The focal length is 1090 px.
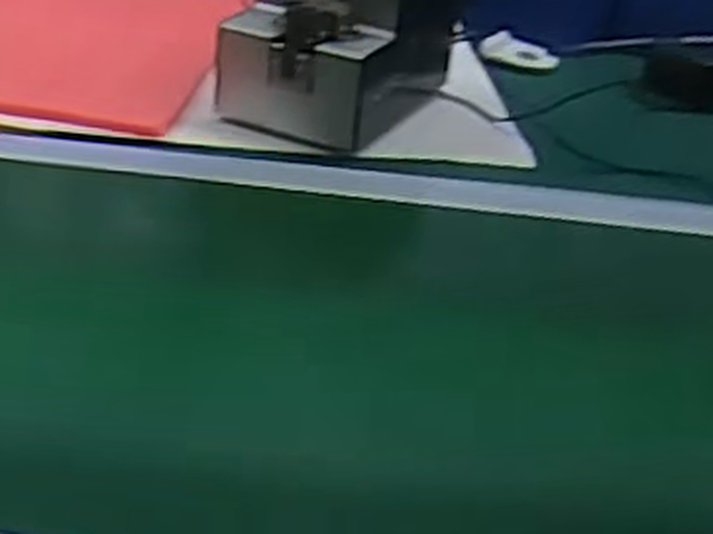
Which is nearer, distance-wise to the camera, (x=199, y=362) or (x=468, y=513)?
(x=468, y=513)

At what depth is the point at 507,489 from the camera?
1082mm

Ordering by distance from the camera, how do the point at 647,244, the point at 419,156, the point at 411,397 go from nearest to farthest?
the point at 419,156, the point at 647,244, the point at 411,397

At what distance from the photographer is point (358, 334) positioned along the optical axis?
116.6 centimetres

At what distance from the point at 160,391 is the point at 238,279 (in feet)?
0.512

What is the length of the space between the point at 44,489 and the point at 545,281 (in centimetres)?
59.0

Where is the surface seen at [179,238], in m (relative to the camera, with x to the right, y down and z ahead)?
(-0.201, -0.033, 1.229)

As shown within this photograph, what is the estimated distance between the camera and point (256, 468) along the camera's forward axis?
1.176 m

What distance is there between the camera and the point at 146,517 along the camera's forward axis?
1.186m

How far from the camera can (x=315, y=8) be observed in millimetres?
815

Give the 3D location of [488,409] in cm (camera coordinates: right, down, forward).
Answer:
(12.7, 14.0, 109.5)

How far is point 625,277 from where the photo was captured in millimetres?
1026

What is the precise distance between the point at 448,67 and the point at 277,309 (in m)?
0.361

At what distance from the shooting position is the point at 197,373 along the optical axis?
1.213 meters

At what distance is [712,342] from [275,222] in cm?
45.8

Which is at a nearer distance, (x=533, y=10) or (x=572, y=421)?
(x=572, y=421)

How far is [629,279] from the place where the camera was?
1.024 metres

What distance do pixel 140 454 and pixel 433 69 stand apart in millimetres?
550

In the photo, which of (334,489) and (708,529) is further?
(334,489)

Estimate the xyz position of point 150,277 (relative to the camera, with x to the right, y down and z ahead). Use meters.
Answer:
(-0.236, 0.012, 1.231)

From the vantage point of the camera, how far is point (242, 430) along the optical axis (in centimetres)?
119.1

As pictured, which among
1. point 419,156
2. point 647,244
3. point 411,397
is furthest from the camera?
point 411,397

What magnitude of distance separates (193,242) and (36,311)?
20.0 centimetres
